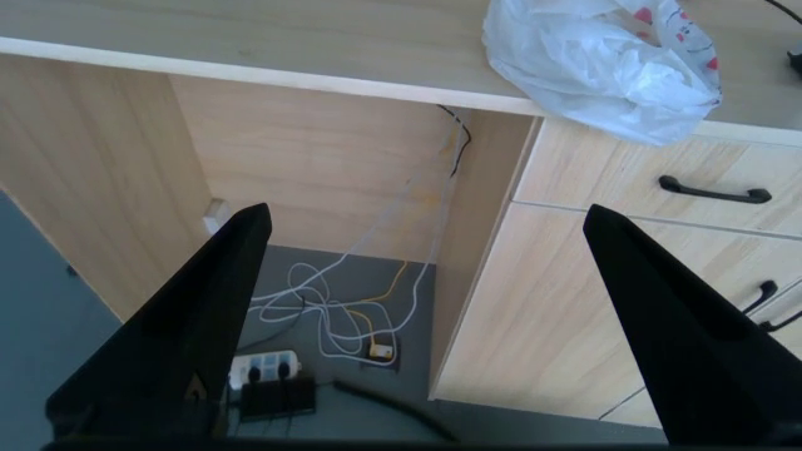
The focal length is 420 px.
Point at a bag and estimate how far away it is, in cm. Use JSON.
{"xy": [607, 63], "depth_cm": 36.2}
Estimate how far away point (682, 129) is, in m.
0.397
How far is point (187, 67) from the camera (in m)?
0.441
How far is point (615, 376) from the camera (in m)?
0.891
